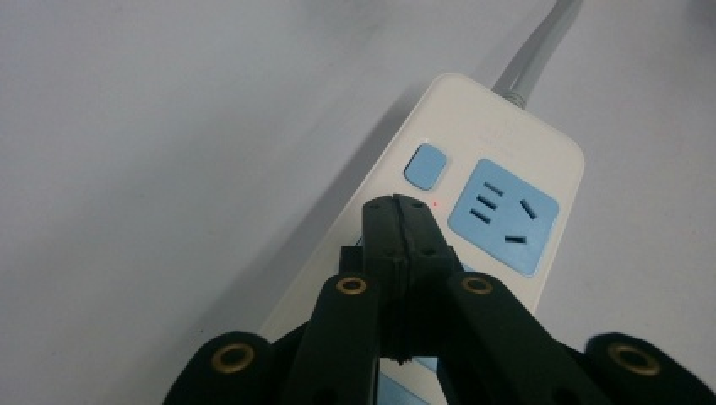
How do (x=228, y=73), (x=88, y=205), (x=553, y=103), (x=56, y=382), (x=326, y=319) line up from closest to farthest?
(x=326, y=319) < (x=56, y=382) < (x=88, y=205) < (x=228, y=73) < (x=553, y=103)

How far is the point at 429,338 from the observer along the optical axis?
0.080 meters

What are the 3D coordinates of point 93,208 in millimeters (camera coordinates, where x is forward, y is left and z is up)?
(135, 98, -2)

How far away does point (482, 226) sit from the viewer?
0.126 metres

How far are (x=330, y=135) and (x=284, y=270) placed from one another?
0.064 m

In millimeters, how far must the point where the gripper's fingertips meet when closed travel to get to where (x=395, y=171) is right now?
25

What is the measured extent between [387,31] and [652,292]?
179mm

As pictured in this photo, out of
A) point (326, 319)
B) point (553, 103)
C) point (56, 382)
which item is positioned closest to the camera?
point (326, 319)

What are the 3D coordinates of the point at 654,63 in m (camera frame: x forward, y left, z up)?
(0.225, -0.183, 0.086)

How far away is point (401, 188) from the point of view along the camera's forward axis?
0.418ft

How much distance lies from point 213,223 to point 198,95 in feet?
0.200

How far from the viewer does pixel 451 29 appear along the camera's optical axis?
0.206 m

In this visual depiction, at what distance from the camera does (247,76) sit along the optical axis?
0.555 feet

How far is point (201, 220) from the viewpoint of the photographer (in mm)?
140

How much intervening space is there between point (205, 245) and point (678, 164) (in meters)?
0.238

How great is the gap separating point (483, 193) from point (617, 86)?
0.479ft

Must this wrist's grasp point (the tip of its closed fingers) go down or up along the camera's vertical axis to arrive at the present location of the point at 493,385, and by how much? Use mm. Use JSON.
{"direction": "down", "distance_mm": 19}

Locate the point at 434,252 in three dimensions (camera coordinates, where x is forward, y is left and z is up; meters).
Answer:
(0.080, -0.017, -0.011)

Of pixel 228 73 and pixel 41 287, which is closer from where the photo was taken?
pixel 41 287

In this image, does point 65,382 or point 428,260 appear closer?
point 428,260

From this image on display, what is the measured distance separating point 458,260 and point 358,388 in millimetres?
45

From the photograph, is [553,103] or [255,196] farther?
[553,103]

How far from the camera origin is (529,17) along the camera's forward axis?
0.222 meters

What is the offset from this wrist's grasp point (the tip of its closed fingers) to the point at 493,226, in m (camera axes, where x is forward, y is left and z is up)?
(0.014, -0.037, -0.001)

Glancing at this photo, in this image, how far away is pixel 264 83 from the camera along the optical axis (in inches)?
6.67

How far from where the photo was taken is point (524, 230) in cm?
12.8

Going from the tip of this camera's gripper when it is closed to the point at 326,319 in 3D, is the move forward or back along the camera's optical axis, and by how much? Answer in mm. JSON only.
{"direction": "back", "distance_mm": 51}
